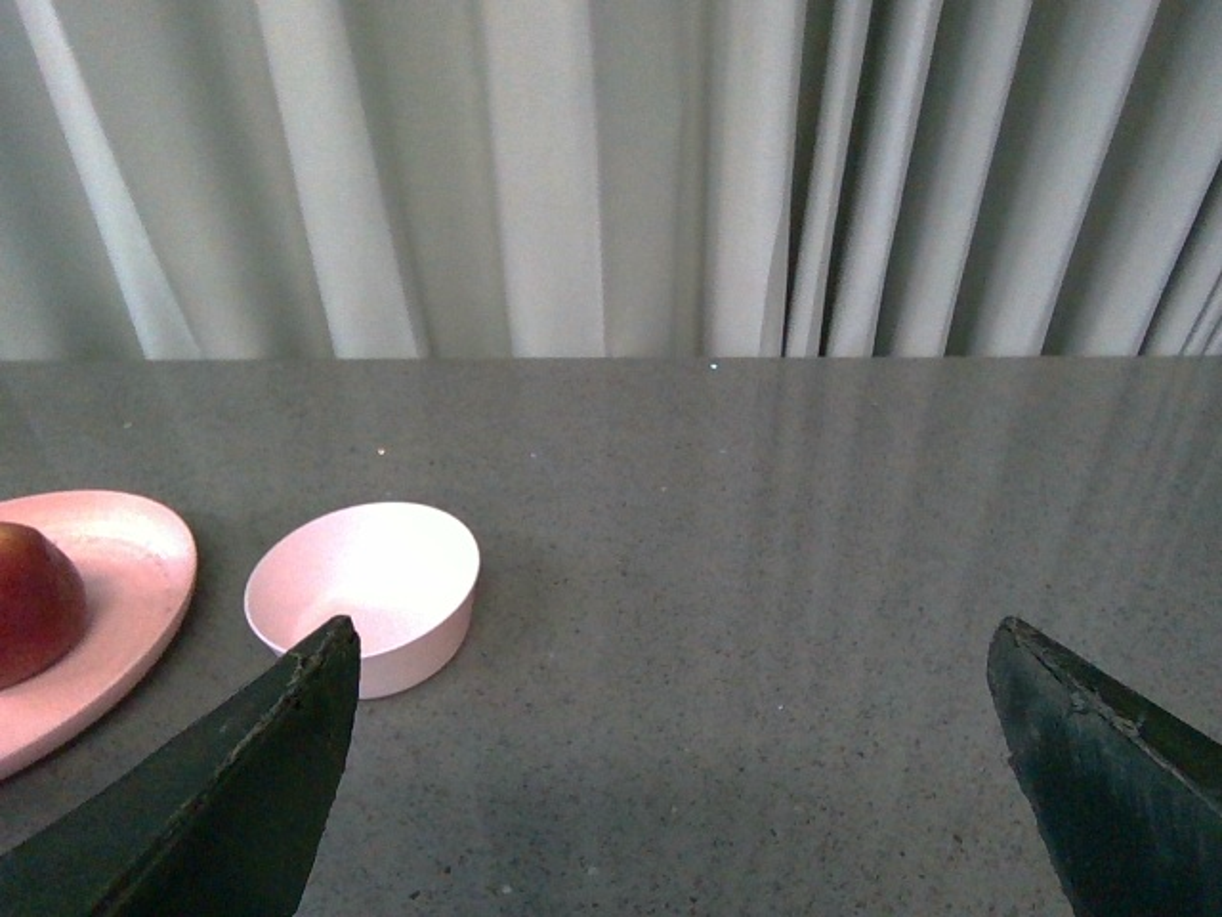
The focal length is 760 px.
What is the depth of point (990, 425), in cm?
61.2
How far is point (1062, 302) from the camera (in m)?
0.697
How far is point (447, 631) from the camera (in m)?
0.378
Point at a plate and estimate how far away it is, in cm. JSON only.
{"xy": [128, 545], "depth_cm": 47.4}
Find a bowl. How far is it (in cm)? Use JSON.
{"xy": [388, 564], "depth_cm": 45.2}
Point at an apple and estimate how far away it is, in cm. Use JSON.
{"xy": [44, 616], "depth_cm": 38.3}
